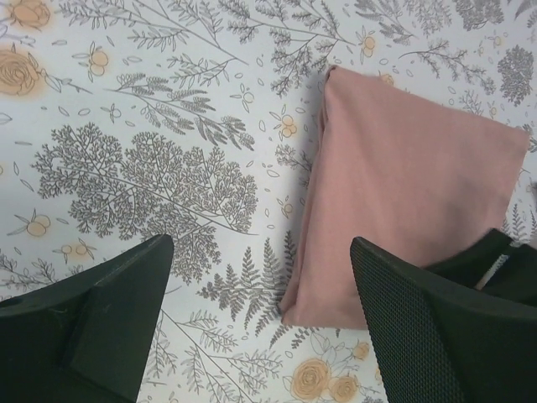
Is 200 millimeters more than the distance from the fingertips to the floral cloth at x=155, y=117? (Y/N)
Y
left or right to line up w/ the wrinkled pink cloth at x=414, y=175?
Right
